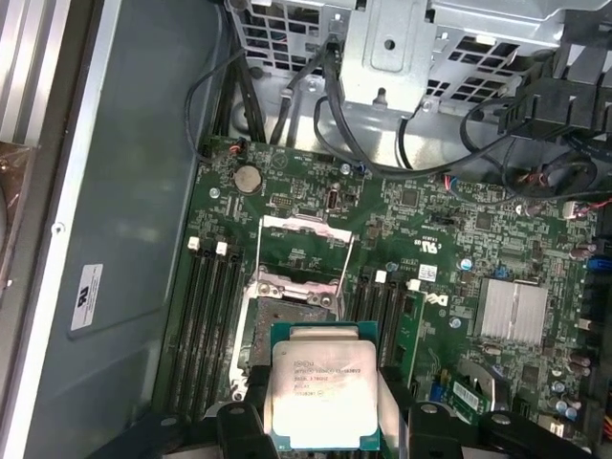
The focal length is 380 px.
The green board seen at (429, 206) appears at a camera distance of twenty-nine centimetres.
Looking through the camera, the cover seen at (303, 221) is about twenty-four centimetres away.
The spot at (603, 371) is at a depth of twenty-seven centimetres.
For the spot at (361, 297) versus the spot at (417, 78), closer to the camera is the spot at (417, 78).
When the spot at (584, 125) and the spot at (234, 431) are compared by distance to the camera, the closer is the spot at (234, 431).
